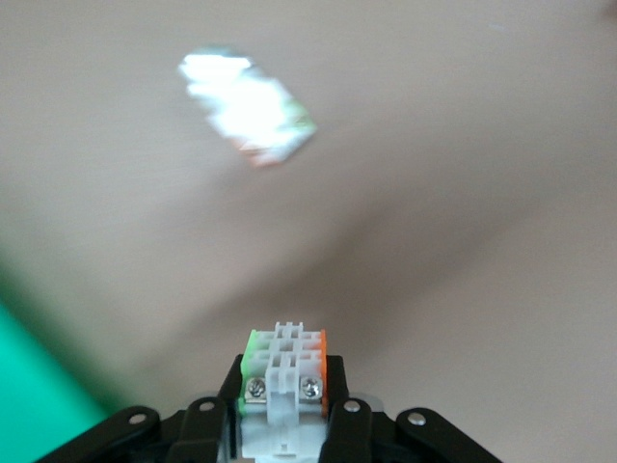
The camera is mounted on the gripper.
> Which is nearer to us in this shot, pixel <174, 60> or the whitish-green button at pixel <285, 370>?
The whitish-green button at pixel <285, 370>
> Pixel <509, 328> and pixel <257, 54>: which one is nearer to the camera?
Pixel <257, 54>
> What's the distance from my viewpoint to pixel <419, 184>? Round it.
Approximately 24cm
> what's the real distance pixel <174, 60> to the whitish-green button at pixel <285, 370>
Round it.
Approximately 18cm
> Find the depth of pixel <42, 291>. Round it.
Approximately 22cm
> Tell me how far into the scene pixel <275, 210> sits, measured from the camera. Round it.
Approximately 23cm
